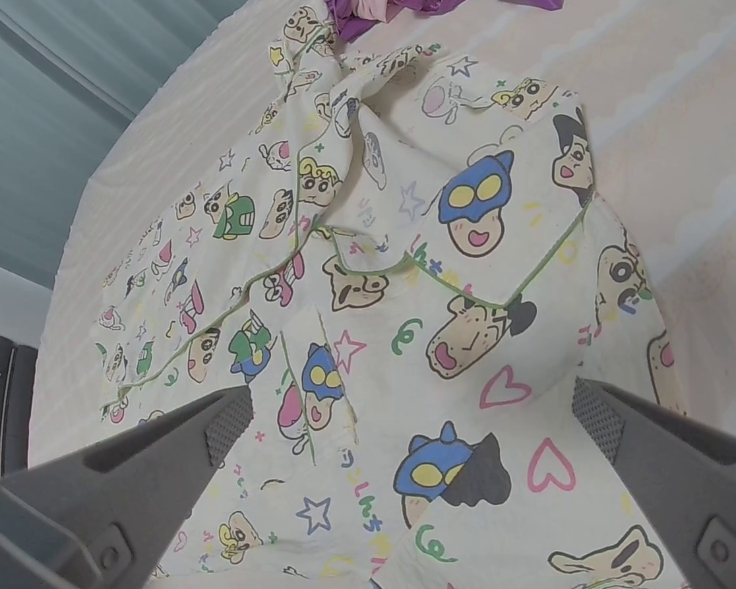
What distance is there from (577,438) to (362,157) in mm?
231

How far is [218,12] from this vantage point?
1053 millimetres

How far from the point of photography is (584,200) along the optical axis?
14.1 cm

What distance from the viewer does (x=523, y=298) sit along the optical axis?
0.151 metres

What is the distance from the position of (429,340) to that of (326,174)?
15.2cm

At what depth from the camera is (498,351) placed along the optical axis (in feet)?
0.502

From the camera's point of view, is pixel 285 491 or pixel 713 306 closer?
pixel 713 306

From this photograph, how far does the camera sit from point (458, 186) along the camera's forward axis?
0.168 m

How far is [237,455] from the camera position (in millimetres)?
232

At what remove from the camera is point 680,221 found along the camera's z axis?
0.121 meters

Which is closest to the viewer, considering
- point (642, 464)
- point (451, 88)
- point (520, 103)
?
point (642, 464)

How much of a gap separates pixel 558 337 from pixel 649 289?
0.152 ft

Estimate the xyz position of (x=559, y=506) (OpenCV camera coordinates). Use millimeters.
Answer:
(76, 92, 122)

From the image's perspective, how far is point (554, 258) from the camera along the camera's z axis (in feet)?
0.475

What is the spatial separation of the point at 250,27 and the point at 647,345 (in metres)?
0.918

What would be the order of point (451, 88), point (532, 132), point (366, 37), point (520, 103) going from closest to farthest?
point (532, 132), point (520, 103), point (451, 88), point (366, 37)

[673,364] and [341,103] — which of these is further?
[341,103]

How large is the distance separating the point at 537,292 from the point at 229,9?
1613 mm

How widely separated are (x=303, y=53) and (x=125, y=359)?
0.421 m

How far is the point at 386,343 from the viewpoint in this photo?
0.190 meters

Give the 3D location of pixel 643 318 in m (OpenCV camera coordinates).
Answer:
(0.116, 0.016, 0.120)

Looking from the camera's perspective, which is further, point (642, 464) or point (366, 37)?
point (366, 37)

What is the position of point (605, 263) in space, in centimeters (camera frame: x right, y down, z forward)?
(10.8, -1.0, 13.4)
